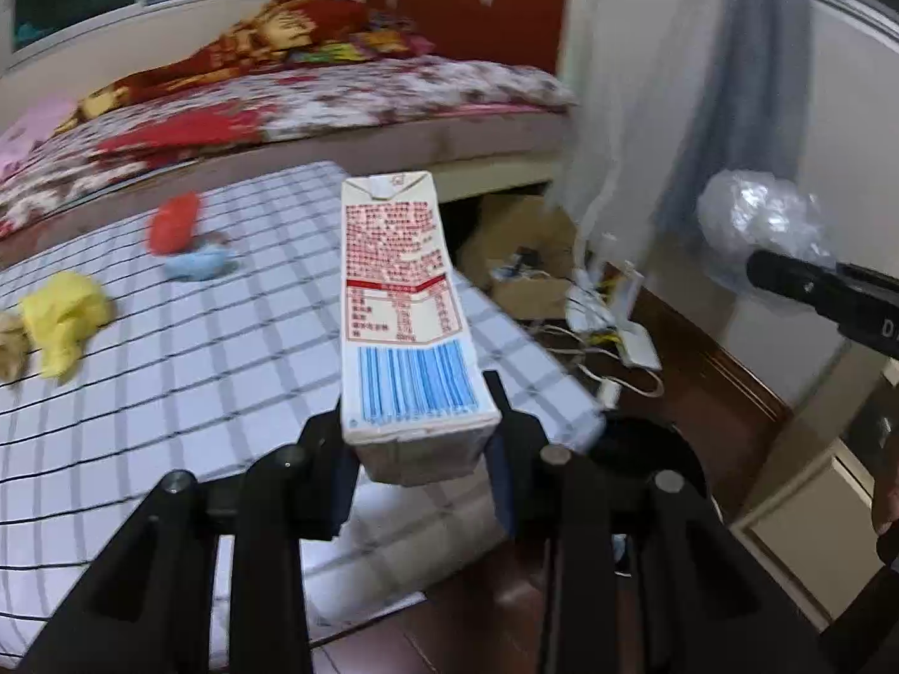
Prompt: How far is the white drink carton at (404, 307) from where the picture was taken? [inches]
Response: ~4.3 in

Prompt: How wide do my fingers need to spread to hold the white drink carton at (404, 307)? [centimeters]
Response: ~3.4 cm

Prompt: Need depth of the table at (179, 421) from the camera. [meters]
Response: ~0.215 m

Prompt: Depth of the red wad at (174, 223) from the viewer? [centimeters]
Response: ~31.0 cm

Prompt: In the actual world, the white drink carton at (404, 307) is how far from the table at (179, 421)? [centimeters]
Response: ~20.9 cm

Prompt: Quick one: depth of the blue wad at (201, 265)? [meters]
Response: ~0.325 m

